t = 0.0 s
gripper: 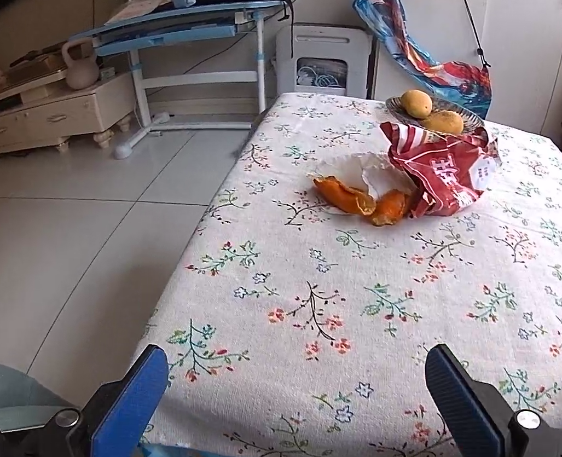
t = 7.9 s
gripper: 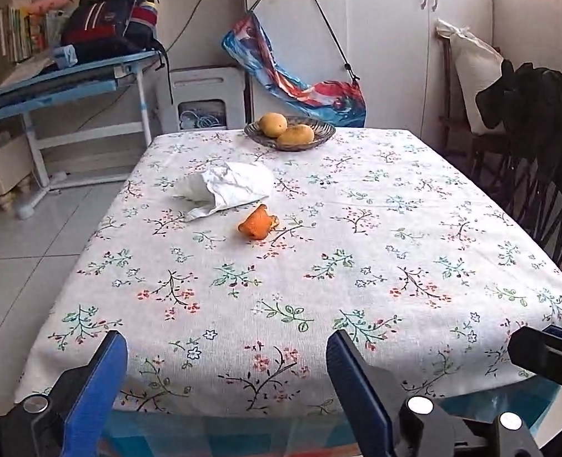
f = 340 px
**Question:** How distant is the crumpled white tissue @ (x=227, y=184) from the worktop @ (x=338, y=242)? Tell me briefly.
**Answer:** I'd say 13.4 centimeters.

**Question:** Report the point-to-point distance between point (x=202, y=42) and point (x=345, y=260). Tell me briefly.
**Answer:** Looks like 142.6 centimeters.

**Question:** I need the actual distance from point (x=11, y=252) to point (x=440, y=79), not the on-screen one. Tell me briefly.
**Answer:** The distance is about 195.0 centimeters.

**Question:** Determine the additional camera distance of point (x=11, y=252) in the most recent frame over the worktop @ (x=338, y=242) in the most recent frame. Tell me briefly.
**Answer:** The gap is 66.5 centimeters.

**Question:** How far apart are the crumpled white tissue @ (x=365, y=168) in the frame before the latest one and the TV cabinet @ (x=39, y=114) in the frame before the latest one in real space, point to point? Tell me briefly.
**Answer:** Straight line: 173.8 centimeters.

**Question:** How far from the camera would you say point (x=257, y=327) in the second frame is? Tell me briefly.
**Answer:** Its depth is about 22.5 centimeters.

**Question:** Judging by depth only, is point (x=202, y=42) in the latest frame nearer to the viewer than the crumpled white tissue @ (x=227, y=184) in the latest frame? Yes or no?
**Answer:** No.

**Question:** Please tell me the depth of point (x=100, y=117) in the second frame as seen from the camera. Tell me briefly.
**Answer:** That's 141.2 centimeters.

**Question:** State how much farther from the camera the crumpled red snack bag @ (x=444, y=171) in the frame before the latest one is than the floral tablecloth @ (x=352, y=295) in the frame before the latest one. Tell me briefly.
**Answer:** Depth difference is 6.9 centimeters.

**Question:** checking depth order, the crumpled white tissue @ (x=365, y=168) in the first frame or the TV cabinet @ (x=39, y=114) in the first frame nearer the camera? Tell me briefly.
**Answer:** The crumpled white tissue is the nearer one.

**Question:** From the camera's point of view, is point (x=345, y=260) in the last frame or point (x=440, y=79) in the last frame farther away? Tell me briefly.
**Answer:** Point (x=440, y=79) in the last frame is deeper.

